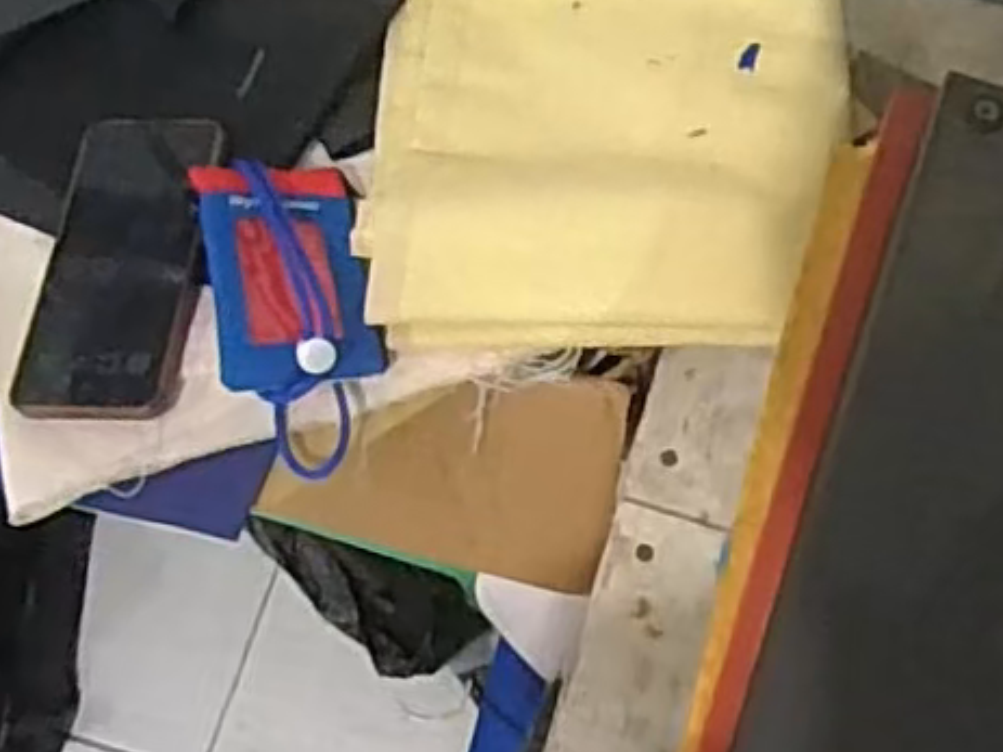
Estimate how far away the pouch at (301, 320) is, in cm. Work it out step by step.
Opposite edges: (270, 167), (319, 481)
Physical span ≈ 15.3 cm
Span in the image = sqrt((319 - 270)^2 + (481 - 167)^2) = 318 px
Focal length ≈ 1240 px
Distance from the camera = focal length * physical span / span in the image = 1240 * 15.3 / 318 = 59.7 cm
